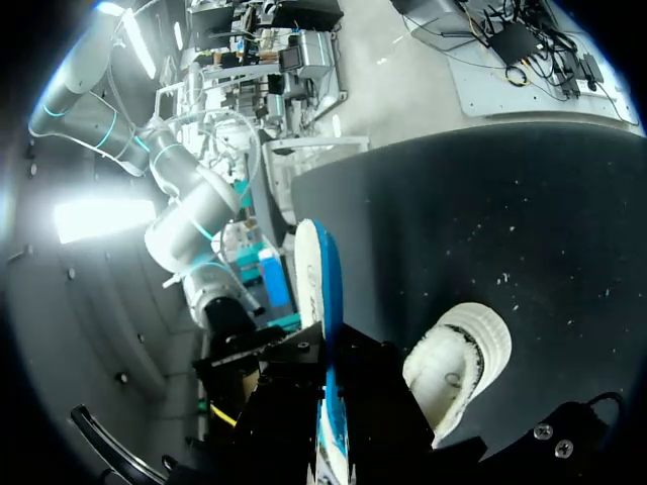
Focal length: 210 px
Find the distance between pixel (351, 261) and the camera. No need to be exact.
around 0.35 meters
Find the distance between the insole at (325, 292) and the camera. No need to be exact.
around 0.11 meters
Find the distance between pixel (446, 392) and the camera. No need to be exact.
around 0.17 meters
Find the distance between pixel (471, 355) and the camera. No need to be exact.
around 0.11 meters
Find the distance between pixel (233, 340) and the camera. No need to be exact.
around 0.23 meters
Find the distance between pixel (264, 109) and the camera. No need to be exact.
around 2.59 meters
